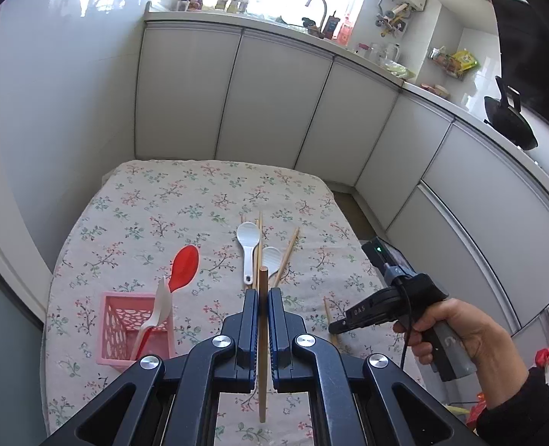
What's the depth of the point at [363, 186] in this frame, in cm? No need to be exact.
The point at [363, 186] sits about 126 centimetres away.
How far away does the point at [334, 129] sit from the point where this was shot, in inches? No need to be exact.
Depth: 42 inches.
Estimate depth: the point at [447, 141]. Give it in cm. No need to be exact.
It's 71 centimetres away.
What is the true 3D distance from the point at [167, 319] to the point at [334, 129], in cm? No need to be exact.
About 111 centimetres, straight-line.
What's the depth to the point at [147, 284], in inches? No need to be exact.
I'd estimate 12 inches.
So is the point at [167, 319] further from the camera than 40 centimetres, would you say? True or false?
False.
